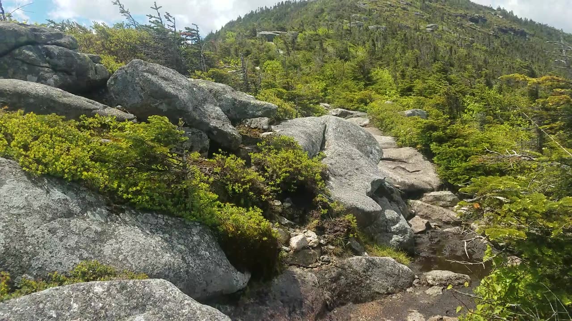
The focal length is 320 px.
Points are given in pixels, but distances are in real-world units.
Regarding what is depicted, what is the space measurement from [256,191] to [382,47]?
52652mm

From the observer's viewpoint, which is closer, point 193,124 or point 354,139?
point 193,124

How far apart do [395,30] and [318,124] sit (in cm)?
6318

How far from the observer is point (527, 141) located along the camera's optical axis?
15398 millimetres

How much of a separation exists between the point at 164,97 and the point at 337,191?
6.38 meters

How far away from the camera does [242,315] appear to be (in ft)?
20.5

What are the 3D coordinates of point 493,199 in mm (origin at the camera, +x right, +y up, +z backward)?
(3785, -714, -5832)

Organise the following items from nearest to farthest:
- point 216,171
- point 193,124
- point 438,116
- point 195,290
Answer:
point 195,290, point 216,171, point 193,124, point 438,116

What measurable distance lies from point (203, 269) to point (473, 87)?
37.4 meters

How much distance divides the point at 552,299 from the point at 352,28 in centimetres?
7325

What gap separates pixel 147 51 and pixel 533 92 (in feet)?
70.7

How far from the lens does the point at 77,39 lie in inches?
651

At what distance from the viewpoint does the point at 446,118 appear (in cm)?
2120

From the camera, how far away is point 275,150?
10992mm

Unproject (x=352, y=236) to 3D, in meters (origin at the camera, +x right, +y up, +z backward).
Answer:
(2.04, -2.36, -9.83)

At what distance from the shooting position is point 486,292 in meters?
5.77

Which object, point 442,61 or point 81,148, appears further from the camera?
point 442,61

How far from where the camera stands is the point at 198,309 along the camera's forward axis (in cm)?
432

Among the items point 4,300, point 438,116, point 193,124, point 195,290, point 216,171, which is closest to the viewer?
point 4,300

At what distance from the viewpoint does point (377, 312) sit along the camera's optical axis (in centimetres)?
775

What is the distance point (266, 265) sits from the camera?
24.0ft

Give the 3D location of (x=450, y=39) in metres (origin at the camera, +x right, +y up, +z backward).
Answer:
(37.62, 27.69, -73.12)
